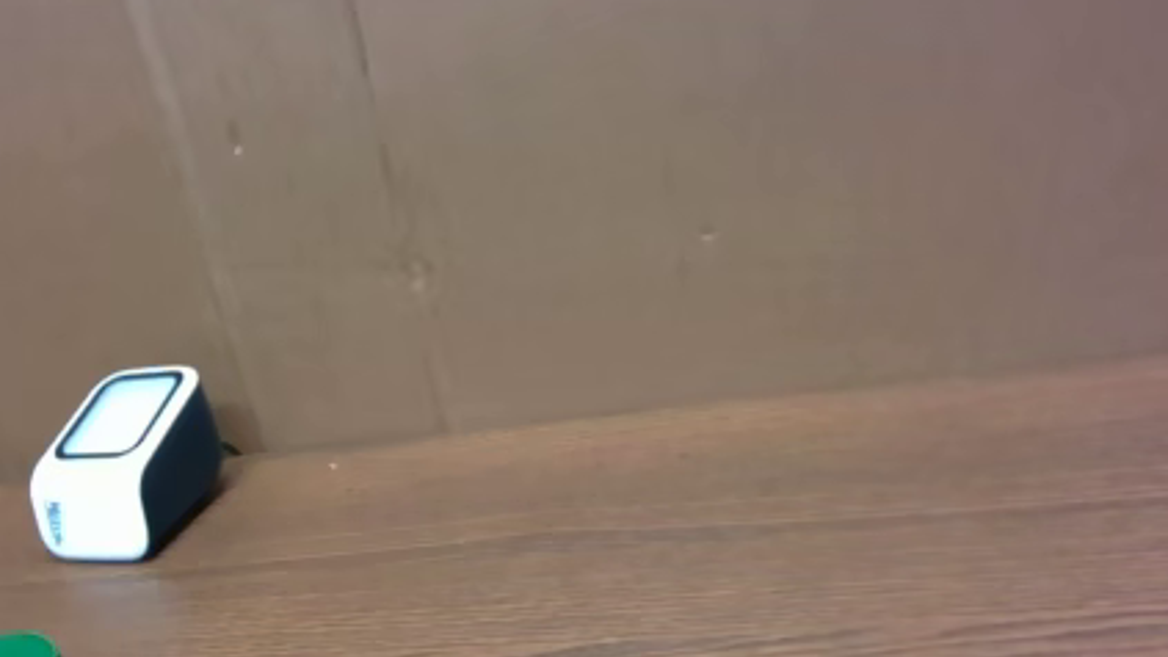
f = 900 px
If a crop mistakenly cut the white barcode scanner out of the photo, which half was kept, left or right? Right.
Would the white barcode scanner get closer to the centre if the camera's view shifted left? Yes.
